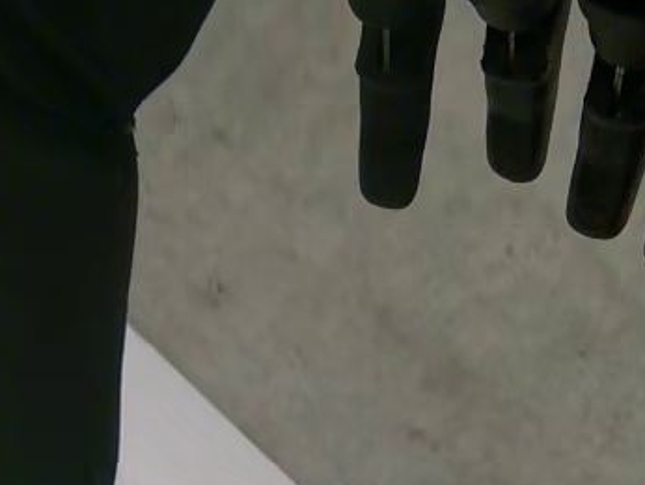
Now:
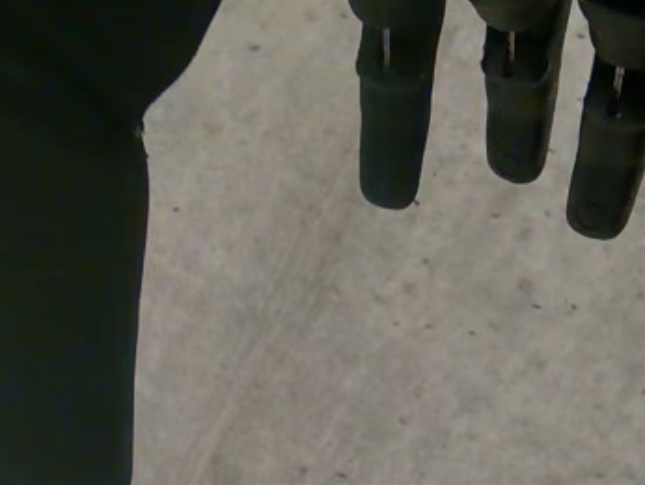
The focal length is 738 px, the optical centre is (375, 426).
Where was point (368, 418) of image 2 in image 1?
[267, 71]
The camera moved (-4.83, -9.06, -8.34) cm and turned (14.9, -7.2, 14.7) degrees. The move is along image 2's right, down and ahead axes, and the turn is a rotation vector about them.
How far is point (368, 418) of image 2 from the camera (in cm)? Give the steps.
In image 1: (267, 71)
Lens distortion: small
Corrected for the turn = (267, 71) rotated by (-14.9, 7.2, -14.7) degrees = (310, 310)
Parallax in y = 310 - 418 = -108 px
Pixels from centre = 310 - 426 = -116 px
Depth = (focal length × move down - pixels from centre × move ahead) / parallax = (738 × (-9.06) - (-116) × (-8.34)) / (-108) = (-6686.28 - 967.44) / (-108) = -7653.72 / (-108) = 70.9 cm
